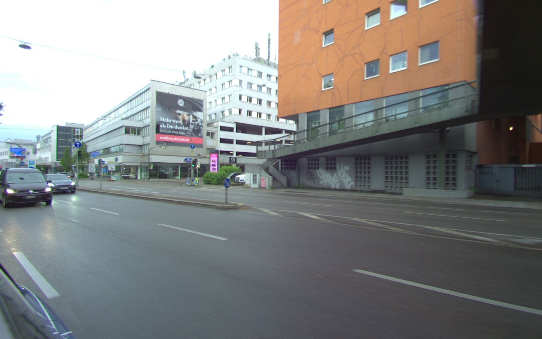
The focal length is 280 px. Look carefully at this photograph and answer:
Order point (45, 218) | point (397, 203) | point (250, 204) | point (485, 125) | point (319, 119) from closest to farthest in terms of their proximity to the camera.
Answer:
point (45, 218)
point (250, 204)
point (397, 203)
point (485, 125)
point (319, 119)

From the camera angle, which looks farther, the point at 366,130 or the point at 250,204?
the point at 366,130

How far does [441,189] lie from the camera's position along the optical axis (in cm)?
1811

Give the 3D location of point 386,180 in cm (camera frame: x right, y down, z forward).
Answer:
(923, 92, 2173)

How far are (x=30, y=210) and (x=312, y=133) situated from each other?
59.3 feet

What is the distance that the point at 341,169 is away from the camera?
81.0 ft

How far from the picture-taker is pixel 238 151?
66.5 meters

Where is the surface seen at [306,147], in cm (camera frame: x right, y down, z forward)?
(328, -166, 2331)

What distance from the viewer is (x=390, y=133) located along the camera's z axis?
60.3ft

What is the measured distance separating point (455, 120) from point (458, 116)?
929mm

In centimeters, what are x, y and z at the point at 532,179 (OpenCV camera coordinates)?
(2833, 113, 2998)

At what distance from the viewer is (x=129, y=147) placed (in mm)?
56225

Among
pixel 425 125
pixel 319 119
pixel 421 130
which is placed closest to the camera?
pixel 425 125

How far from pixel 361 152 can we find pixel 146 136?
4594cm

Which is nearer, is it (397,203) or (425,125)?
(397,203)

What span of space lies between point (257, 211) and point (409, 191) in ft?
43.4

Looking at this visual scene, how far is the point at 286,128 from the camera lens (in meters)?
76.5

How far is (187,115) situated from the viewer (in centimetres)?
5840

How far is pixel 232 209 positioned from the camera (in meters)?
11.0

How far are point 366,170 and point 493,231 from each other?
1658 centimetres

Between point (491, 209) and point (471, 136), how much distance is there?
813 cm

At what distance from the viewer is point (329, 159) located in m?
25.7

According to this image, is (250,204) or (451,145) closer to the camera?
(250,204)
